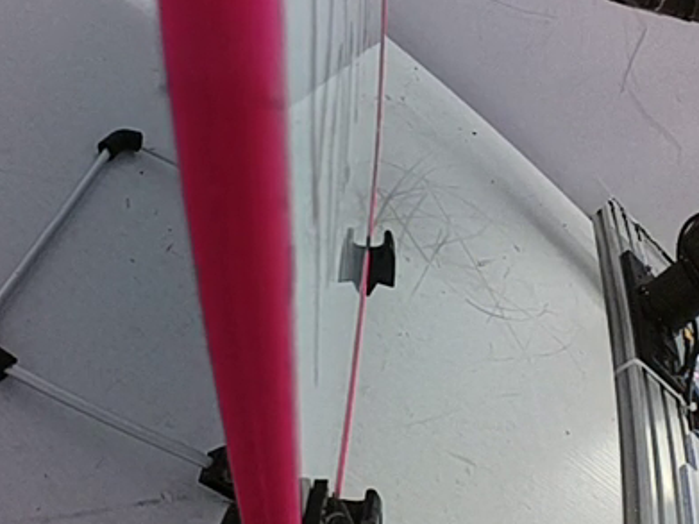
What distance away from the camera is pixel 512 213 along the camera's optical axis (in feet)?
1.837

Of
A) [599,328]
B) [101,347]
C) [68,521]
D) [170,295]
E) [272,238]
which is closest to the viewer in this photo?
[272,238]

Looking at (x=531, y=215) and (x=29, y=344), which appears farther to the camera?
(x=531, y=215)

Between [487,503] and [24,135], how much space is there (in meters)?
0.302

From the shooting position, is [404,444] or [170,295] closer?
[170,295]

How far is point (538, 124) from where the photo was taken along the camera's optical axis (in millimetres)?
711

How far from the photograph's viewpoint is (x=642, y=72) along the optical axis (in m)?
0.642

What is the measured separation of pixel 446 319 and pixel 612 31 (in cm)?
46.0

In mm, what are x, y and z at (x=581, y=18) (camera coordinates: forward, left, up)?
(634, -275, 274)

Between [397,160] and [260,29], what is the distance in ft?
1.495

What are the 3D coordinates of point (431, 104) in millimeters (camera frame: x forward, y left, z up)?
(615, -87, 162)

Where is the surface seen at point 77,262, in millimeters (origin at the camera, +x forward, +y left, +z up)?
(245, 117, -1)

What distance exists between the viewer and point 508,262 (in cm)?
49.1

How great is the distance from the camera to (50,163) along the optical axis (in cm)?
26.5

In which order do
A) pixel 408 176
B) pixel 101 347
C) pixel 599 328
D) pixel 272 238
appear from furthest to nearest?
pixel 599 328 > pixel 408 176 > pixel 101 347 > pixel 272 238

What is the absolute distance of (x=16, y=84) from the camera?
280 millimetres

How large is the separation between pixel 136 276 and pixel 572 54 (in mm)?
591

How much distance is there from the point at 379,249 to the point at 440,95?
0.359m

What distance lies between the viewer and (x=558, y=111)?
27.42 inches

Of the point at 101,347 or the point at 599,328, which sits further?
the point at 599,328

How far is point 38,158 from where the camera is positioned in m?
0.262

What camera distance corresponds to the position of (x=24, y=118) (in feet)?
0.887

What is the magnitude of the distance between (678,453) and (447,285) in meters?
0.264
